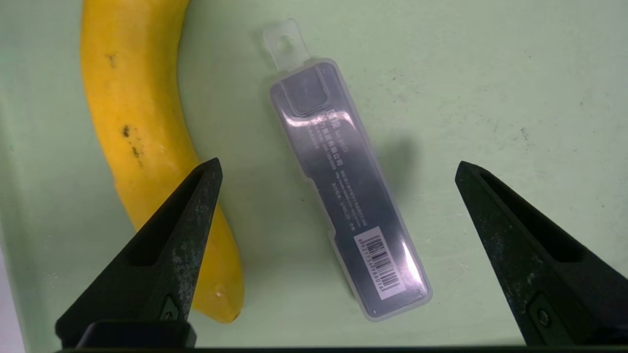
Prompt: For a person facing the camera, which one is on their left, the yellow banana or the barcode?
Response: the barcode

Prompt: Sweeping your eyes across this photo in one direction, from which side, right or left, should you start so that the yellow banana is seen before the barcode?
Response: left

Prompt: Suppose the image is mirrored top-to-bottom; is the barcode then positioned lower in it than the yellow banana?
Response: no

